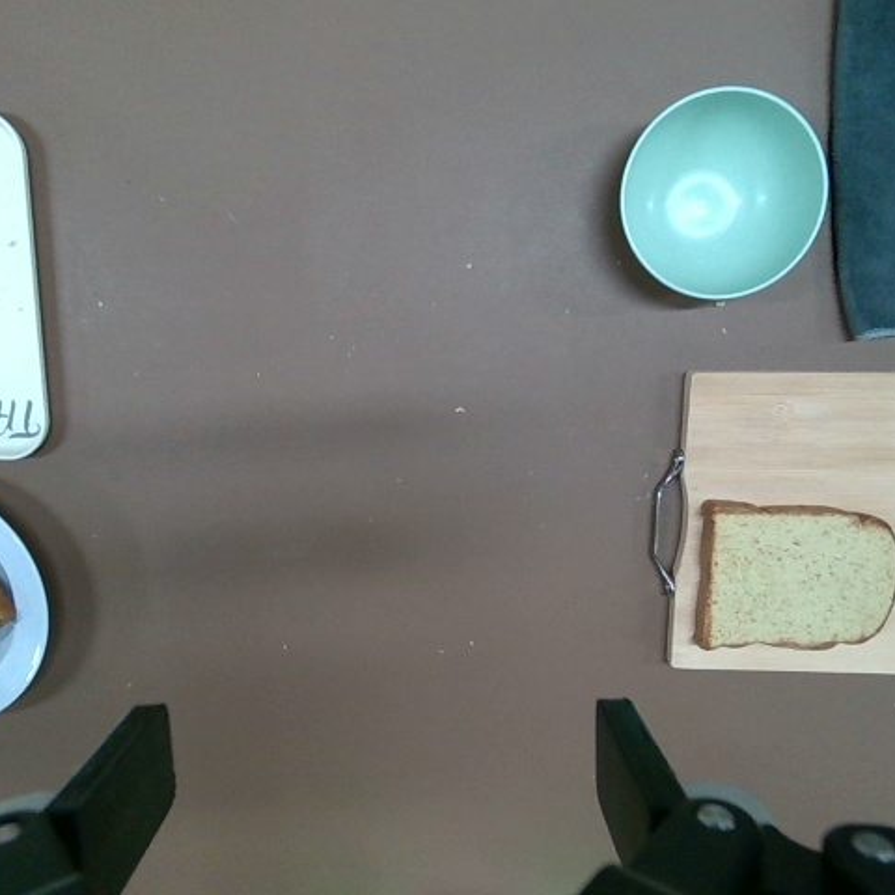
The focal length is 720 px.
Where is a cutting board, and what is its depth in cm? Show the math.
Location: (832, 439)
Opposite edges: (843, 672), (851, 374)
Span in the image = sqrt((851 - 843)**2 + (672 - 374)**2) = 298 px
True span ~ 23.7 cm
Distance from the camera = focal length * true span / span in the image = 720 * 23.7 / 298 = 57.3 cm
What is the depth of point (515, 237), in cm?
53.0
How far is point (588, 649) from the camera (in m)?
0.586
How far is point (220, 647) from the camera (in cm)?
60.6
